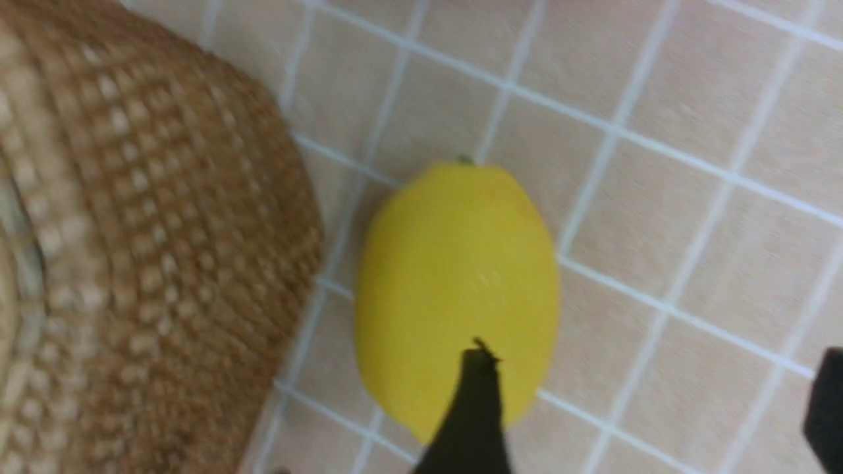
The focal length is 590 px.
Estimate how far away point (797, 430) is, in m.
0.104
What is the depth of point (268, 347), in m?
0.209
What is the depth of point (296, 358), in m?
0.238
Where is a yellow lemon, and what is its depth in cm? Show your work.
Position in the image: (458, 290)
Edges: (355, 302), (559, 302)
Size in pixels = 559 − 355 = 204 px
Actual size ≈ 6.2 cm
Distance = focal length × actual size ÷ size in pixels = 590 × 6.2 ÷ 204 = 17.9 cm
